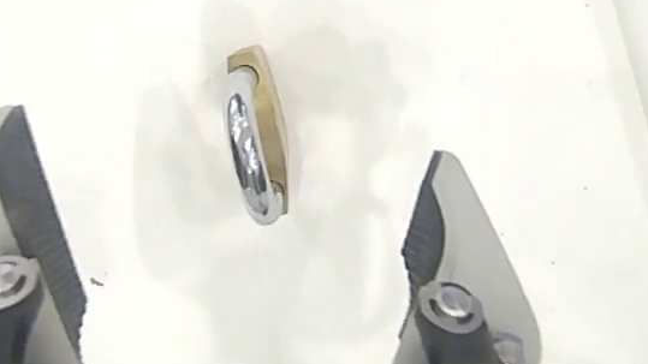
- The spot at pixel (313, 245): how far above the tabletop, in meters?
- 0.000 m
